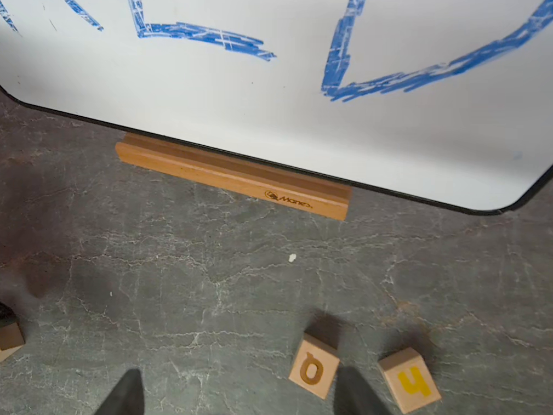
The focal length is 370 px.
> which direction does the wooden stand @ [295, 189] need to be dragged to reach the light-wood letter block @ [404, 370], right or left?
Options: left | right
right
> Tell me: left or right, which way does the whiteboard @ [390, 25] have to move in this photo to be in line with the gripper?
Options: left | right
left
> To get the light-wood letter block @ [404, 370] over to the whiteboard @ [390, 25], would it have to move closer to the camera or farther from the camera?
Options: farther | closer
closer
